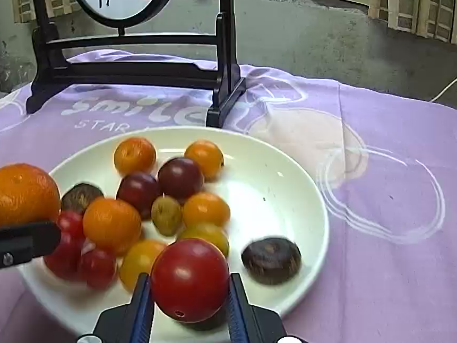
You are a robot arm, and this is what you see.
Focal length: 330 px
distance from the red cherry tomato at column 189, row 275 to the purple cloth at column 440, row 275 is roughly 0.234 meters
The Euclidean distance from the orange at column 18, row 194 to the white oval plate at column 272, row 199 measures 0.221 meters.
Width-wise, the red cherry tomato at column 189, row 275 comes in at 0.028 meters.
